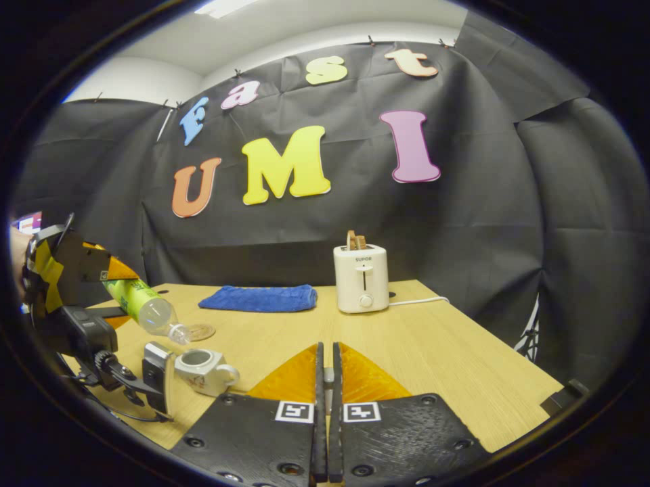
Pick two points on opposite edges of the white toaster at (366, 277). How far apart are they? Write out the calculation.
Real size ≈ 12.1 cm
Edge pixels: (335, 280), (387, 276)
Size in pixels = sqrt((387 - 335)^2 + (280 - 276)^2) = 52 px
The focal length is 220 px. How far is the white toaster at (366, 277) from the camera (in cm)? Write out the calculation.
Distance = focal length * real size / size in pixels = 220 * 12.1 / 52 = 51.2 cm
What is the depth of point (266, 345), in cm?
34.7
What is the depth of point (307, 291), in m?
0.632
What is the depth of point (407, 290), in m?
0.629
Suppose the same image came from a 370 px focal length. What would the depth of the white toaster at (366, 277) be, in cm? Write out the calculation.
Distance = focal length * real size / size in pixels = 370 * 12.1 / 52 = 86.1 cm
